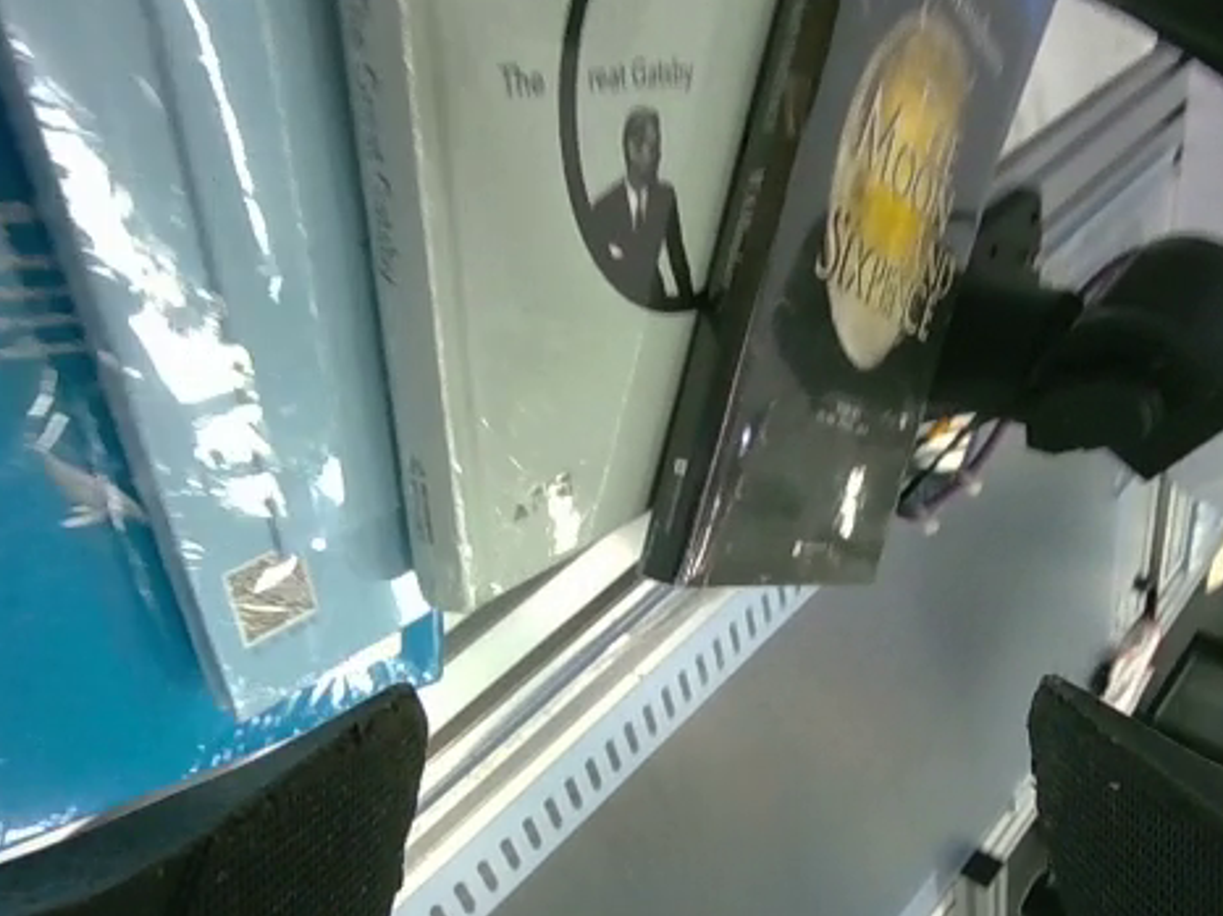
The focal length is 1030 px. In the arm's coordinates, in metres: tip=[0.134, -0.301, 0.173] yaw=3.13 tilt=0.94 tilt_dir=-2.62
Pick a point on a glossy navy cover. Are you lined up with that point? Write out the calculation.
Glossy navy cover: pixel (43, 694)
Spot straight below the gripper: (285, 497)
Offset right in the image ≈ -0.051 m
Offset up in the image ≈ -0.034 m
Image right, in the arm's axes = (cos(yaw), sin(yaw)) = (cos(3.13), sin(3.13)) = (-1.000, 0.012)
Image up, in the arm's axes = (-sin(yaw), cos(yaw)) = (-0.012, -1.000)
Move = offset right · image right + offset up · image up = -0.051 · (-1.000, 0.012) + (-0.034) · (-0.012, -1.000) = (0.051, 0.033) m
Target = tip + move = (0.134, -0.301) + (0.051, 0.033) = (0.185, -0.268) m
Distance to move = √(0.051² + 0.033²) = 0.061 m
Lined up (within 0.02 m)? 0.061 ≥ 0.02, so no
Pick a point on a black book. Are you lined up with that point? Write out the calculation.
Black book: pixel (906, 38)
Spot straight below the gripper: (285, 497)
Offset right in the image ≈ 0.207 m
Offset up in the image ≈ 0.092 m
Image right, in the arm's axes = (cos(yaw), sin(yaw)) = (cos(3.13), sin(3.13)) = (-1.000, 0.012)
Image up, in the arm's axes = (-sin(yaw), cos(yaw)) = (-0.012, -1.000)
Move = offset right · image right + offset up · image up = 0.207 · (-1.000, 0.012) + 0.092 · (-0.012, -1.000) = (-0.208, -0.090) m
Target = tip + move = (0.134, -0.301) + (-0.208, -0.090) = (-0.074, -0.391) m
Distance to move = √((-0.208)² + (-0.090)²) = 0.227 m
Lined up (within 0.02 m)? 0.227 ≥ 0.02, so no
